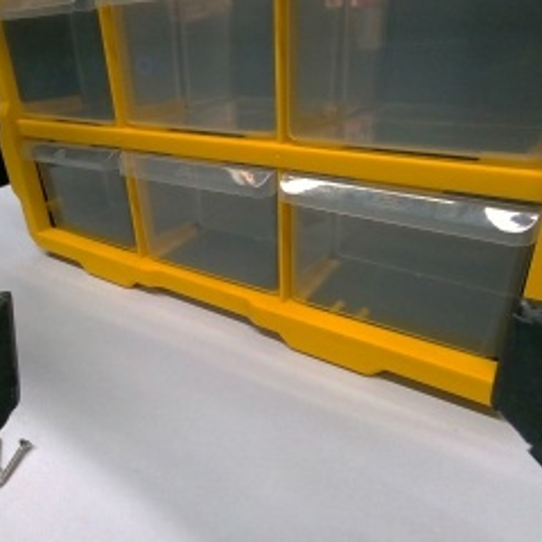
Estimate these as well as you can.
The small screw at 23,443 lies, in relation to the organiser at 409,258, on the left side of it in the image.
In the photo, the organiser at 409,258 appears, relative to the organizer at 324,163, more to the right.
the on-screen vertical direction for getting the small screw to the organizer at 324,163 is up
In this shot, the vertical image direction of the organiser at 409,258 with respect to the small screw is up.
